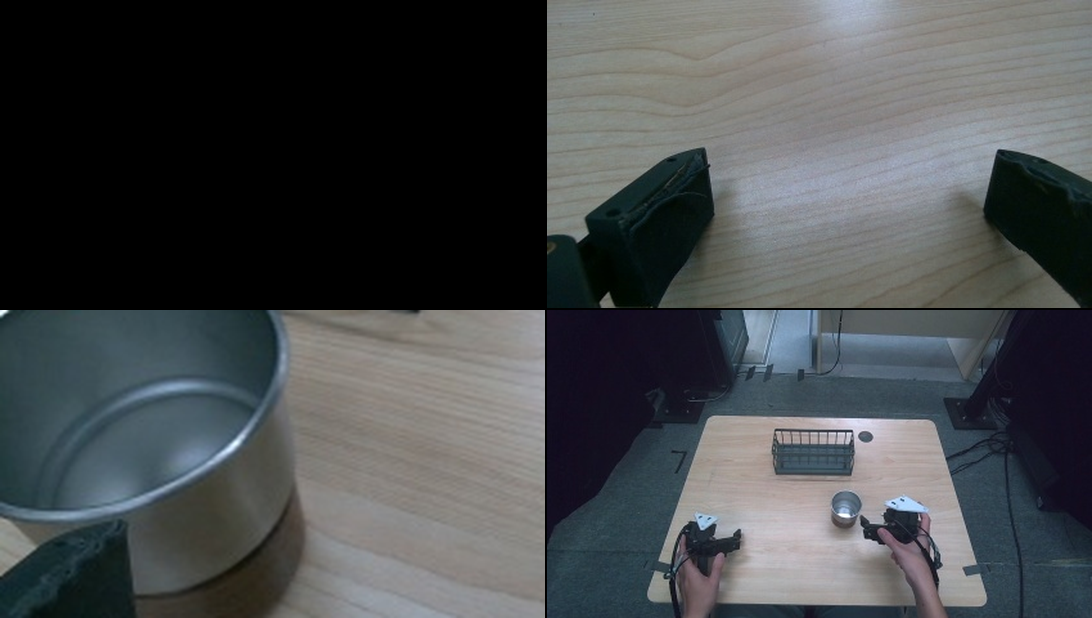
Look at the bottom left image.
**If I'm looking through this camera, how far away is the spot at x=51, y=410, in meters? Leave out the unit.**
0.165

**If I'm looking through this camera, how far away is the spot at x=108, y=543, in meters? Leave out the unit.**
0.083

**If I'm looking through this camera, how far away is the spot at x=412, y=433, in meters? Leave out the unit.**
0.212

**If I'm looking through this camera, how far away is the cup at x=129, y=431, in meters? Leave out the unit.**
0.178

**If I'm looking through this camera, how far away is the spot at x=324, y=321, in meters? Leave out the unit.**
0.258

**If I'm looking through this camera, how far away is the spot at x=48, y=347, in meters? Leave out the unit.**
0.158

